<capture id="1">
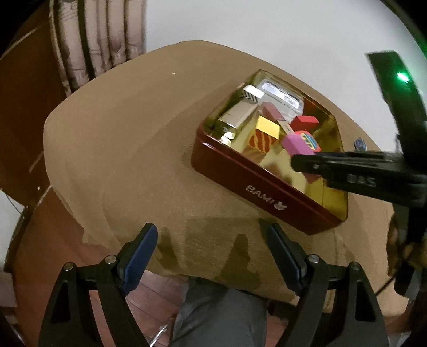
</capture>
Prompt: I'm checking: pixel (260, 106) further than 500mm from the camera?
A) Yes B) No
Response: B

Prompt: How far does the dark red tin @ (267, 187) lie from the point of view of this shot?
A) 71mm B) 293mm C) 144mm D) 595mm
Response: C

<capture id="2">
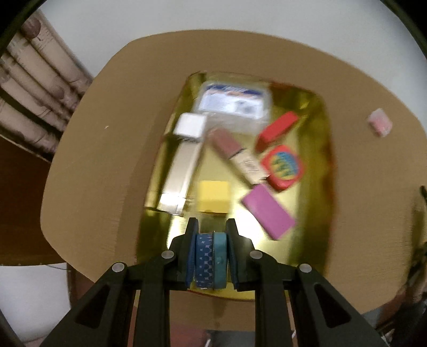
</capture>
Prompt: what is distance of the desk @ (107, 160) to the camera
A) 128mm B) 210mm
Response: B

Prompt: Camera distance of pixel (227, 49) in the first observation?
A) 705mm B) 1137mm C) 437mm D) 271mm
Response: C

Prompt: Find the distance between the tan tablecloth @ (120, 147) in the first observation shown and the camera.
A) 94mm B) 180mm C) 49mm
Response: B

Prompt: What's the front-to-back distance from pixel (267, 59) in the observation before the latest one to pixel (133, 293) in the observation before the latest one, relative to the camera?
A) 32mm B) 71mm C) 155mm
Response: C

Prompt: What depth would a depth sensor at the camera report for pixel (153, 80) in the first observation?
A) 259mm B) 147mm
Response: A

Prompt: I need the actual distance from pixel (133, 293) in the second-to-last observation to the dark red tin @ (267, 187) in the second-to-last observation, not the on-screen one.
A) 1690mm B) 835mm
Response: B

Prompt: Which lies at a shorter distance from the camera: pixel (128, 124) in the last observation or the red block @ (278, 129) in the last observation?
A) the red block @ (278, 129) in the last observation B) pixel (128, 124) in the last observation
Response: A

